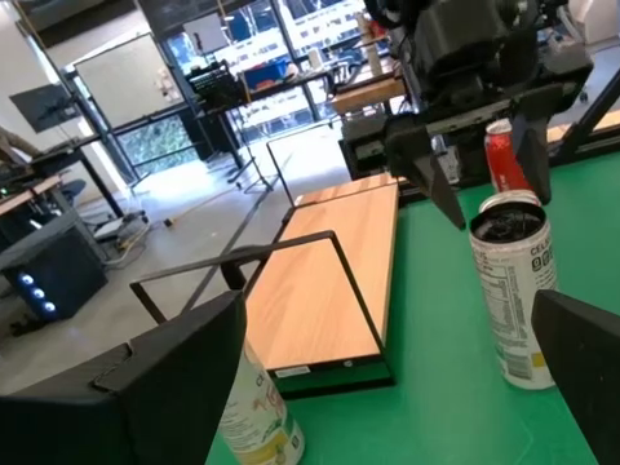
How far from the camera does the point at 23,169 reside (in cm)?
294.5

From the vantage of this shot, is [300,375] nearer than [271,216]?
Yes

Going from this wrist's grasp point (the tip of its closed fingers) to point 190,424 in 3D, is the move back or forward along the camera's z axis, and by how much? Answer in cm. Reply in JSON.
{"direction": "back", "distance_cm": 2.8}

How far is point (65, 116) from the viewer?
337.2cm

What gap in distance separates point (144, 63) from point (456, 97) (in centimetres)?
398.9

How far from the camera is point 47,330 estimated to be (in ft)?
8.55

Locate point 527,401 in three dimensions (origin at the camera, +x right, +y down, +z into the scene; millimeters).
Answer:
(183, 142, 332)

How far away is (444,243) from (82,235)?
2.79 meters

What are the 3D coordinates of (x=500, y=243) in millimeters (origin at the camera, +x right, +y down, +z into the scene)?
(132, 8, 277)

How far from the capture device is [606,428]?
7.5cm

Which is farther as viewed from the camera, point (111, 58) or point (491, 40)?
point (111, 58)

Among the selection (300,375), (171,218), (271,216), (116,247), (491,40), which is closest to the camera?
(491,40)

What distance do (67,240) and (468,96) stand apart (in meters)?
2.90

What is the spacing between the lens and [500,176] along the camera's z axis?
567 mm

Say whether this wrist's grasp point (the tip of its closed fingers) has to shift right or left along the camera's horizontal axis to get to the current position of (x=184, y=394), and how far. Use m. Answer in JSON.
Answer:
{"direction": "left", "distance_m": 0.044}

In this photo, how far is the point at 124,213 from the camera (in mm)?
3671

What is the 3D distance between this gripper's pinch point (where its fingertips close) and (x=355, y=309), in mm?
359

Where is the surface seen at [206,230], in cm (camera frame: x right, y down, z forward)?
(-73.1, -1.3, 307.0)

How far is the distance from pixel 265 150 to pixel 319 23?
116.6 cm

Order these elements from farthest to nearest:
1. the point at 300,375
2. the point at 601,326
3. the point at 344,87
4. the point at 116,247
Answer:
the point at 116,247
the point at 344,87
the point at 300,375
the point at 601,326

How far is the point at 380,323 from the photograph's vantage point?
41.9 centimetres

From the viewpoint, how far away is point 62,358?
7.277 feet

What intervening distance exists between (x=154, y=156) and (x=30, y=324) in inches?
78.54

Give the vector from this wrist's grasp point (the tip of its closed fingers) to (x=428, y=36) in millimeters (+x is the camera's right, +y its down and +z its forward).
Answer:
(56, -147, 156)

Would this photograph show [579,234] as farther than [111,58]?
No

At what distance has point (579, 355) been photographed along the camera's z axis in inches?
3.23

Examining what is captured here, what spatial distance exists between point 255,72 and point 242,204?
1.17 meters
